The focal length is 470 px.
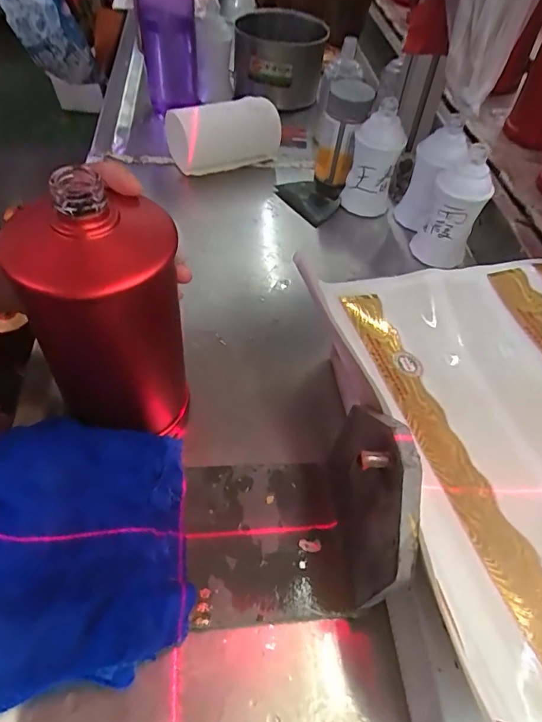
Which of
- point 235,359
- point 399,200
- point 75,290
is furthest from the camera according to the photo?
point 399,200

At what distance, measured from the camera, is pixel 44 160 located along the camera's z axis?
77.58 inches

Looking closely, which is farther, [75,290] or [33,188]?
[33,188]

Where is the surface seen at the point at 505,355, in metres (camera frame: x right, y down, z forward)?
(0.185, -0.004, 0.370)

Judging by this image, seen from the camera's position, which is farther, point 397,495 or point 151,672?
point 151,672

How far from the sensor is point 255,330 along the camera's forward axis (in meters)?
0.433

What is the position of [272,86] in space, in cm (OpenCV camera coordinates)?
(0.2, -39.1, 66.6)

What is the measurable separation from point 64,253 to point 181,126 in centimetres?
38.1

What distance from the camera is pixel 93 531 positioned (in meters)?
0.275

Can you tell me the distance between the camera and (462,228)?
0.474 meters

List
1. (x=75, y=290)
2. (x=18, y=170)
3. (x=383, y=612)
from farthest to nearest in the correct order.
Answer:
(x=18, y=170), (x=383, y=612), (x=75, y=290)

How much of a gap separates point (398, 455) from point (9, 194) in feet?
7.581

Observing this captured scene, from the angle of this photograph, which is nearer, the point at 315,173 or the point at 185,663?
the point at 185,663

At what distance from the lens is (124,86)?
2.387ft

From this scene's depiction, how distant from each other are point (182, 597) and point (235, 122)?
54.6 centimetres

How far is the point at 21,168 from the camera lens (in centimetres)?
200.8

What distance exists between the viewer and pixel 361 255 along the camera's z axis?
1.754 ft

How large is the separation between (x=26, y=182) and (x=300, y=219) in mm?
1931

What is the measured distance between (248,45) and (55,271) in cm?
60.8

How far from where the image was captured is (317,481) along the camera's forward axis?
1.072ft

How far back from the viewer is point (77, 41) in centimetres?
121.6

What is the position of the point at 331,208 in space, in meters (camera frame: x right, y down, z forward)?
(0.073, -0.184, 0.566)

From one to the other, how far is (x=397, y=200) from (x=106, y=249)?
447mm
